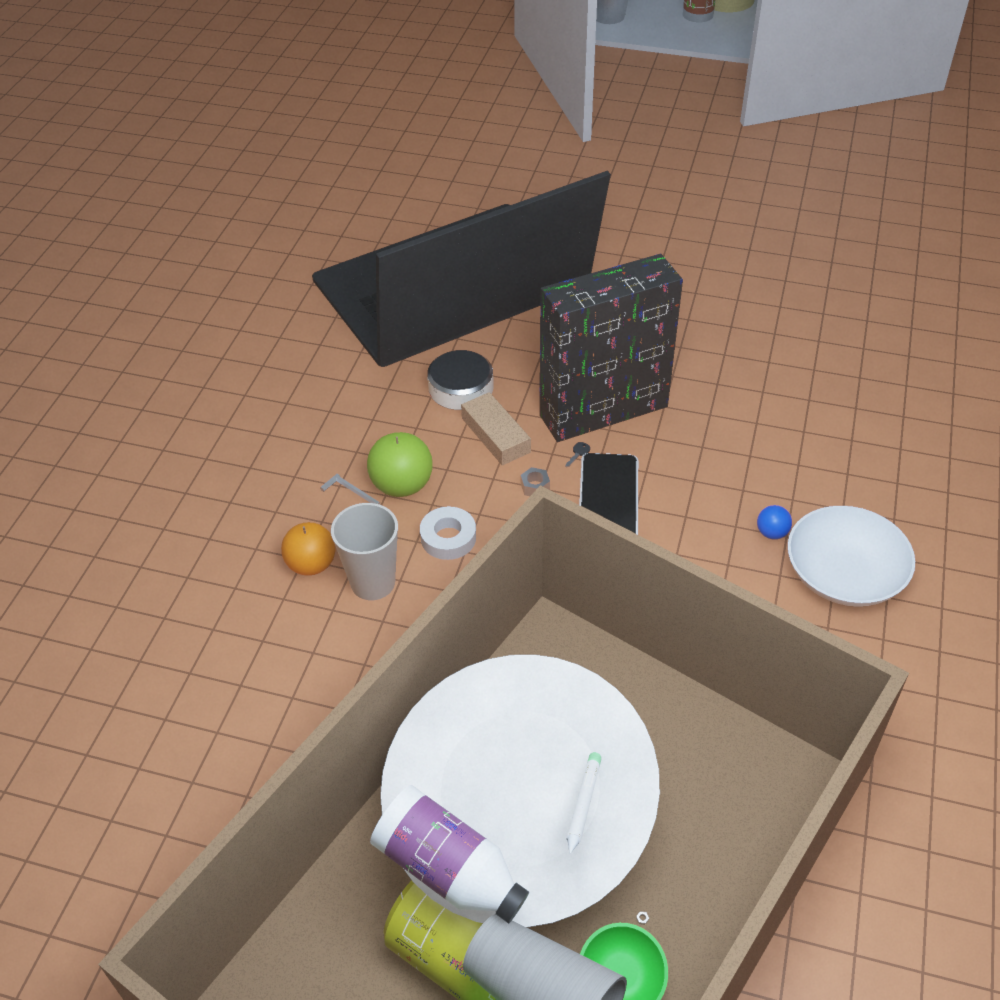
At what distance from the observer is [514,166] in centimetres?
193.0

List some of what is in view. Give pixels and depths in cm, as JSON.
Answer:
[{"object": "box", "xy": [496, 428], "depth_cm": 150.4}, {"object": "key", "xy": [578, 452], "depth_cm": 150.7}]

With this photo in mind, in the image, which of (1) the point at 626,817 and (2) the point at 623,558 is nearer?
(1) the point at 626,817

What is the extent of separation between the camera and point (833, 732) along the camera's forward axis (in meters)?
1.19

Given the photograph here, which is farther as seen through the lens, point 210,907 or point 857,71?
point 857,71

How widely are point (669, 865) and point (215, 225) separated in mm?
1187

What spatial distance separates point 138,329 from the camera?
168.3 cm

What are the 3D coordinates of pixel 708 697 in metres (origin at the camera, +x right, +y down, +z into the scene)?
(0.218, 0.206, 1.269)

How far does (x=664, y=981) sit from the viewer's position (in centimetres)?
105.0

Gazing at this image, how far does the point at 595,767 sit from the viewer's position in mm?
1079

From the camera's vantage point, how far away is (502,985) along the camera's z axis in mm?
950

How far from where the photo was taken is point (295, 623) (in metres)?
1.35

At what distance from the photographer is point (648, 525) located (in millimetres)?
1431

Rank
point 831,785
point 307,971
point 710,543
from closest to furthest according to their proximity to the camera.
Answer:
point 831,785
point 307,971
point 710,543

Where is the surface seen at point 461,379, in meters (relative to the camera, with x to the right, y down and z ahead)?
(-0.049, -0.154, 1.552)

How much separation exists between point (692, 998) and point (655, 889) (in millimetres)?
103

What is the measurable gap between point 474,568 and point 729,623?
254 mm

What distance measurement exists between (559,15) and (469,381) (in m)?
0.74
